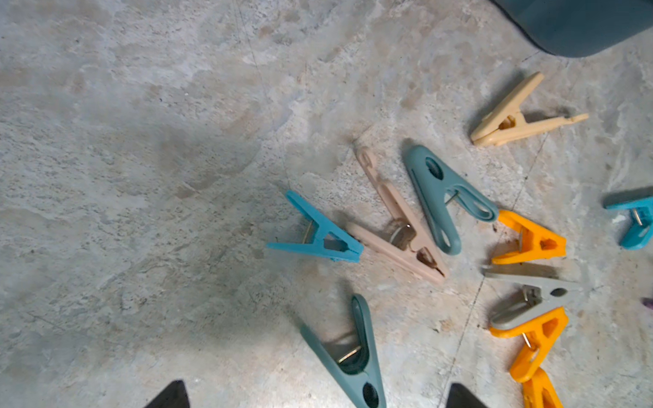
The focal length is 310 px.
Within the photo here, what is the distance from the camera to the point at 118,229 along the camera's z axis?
13.9cm

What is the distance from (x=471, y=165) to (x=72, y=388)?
227 mm

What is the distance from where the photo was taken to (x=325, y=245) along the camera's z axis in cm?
15.9

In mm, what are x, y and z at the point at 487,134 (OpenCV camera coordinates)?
(90, -36, 177)

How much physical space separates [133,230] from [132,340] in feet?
0.153

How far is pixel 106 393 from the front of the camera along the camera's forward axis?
0.130 metres

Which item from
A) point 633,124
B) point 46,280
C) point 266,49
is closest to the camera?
point 46,280

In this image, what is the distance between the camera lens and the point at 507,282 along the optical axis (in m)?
0.182

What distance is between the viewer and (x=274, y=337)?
0.149 meters

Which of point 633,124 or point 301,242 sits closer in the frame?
point 301,242

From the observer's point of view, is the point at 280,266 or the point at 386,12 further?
the point at 386,12

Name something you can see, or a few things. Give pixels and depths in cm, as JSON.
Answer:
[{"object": "dark teal clothespin", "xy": [351, 360], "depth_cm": 15.4}]

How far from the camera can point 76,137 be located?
0.140m

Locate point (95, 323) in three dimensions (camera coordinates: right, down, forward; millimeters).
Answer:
(-104, 50, 132)

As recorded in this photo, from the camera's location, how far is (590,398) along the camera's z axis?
18.6 centimetres

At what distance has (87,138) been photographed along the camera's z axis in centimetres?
14.1

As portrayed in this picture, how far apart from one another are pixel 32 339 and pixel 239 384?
91 mm

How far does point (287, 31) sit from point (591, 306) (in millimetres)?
238
